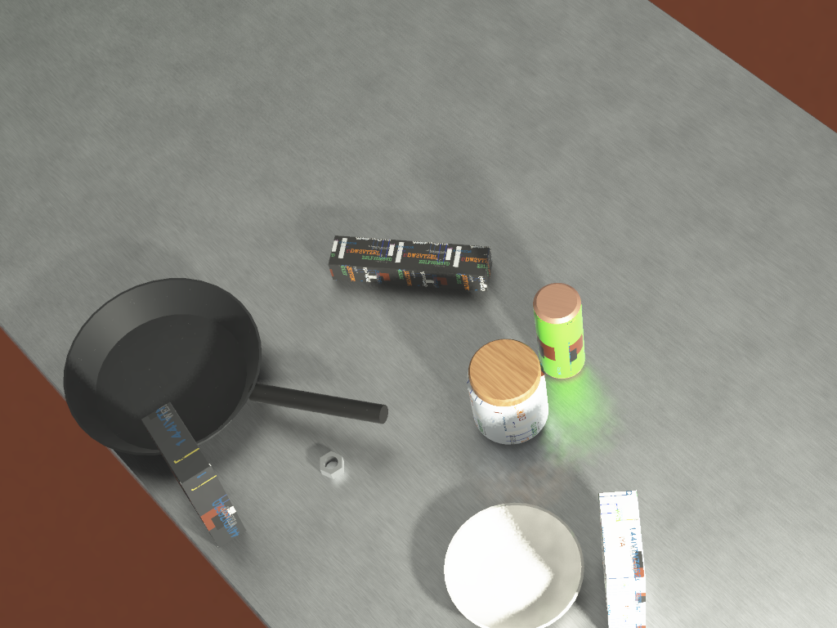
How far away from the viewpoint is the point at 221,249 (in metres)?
1.997

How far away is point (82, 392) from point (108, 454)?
865 mm

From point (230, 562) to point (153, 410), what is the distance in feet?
0.733

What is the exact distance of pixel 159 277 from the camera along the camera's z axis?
6.519ft

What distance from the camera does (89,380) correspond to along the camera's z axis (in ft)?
6.251

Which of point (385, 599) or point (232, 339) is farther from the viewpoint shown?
point (232, 339)

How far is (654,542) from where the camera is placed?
172.4 cm

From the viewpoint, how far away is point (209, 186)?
6.731 ft

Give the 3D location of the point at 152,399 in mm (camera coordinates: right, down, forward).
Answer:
(-319, 102, 1892)

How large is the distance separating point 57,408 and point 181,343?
3.080ft

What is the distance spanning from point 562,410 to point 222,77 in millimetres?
691

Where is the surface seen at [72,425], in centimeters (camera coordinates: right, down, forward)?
(-60.7, 19.6, 276.8)

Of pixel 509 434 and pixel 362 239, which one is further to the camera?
pixel 362 239

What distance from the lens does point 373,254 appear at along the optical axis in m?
1.921

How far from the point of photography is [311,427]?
6.071 ft

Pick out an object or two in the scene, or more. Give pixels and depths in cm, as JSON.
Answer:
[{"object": "nut", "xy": [330, 459], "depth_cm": 181.8}]

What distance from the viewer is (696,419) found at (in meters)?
1.794

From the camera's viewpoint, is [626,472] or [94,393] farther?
[94,393]
